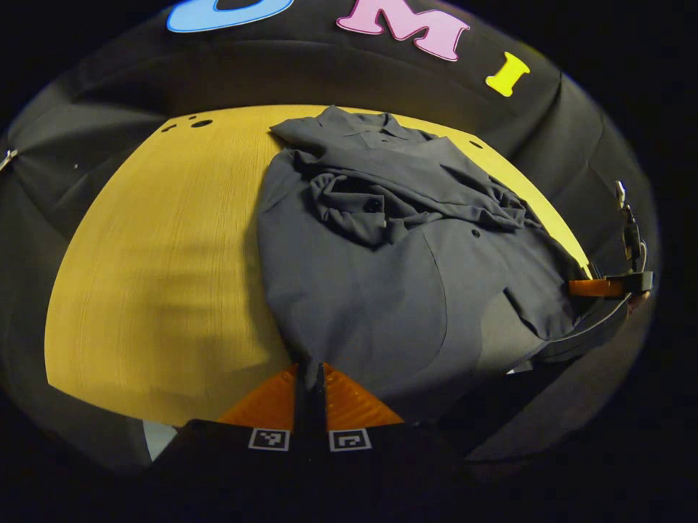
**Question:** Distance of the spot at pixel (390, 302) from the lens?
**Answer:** 7.2 inches

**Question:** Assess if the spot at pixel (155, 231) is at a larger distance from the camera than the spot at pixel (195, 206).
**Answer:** no

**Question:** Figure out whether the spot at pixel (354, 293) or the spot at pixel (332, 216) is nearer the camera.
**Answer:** the spot at pixel (354, 293)

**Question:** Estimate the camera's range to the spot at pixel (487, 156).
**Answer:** 22.6 inches

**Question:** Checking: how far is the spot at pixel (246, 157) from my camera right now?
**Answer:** 11.8 inches

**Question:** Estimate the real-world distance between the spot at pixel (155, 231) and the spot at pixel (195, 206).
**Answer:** 2.4 inches

